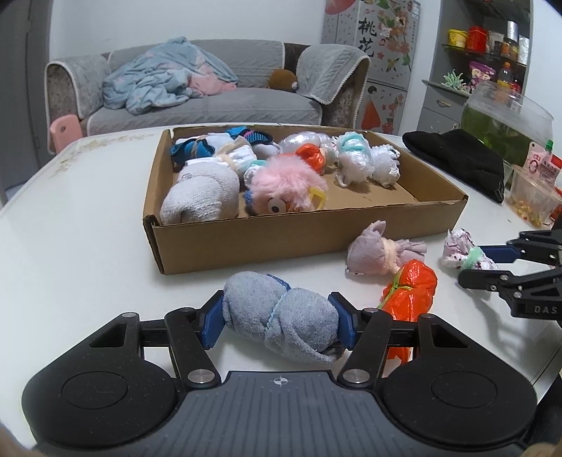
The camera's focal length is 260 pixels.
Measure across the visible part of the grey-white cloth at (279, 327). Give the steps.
Actual size ~ 3.5 cm
Edges: (271, 350), (296, 287)
Size in the image = sqrt((296 - 271)**2 + (350 - 287)**2) = 68 px
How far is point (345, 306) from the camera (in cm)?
11.8
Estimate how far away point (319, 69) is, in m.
1.154
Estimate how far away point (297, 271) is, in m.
0.205
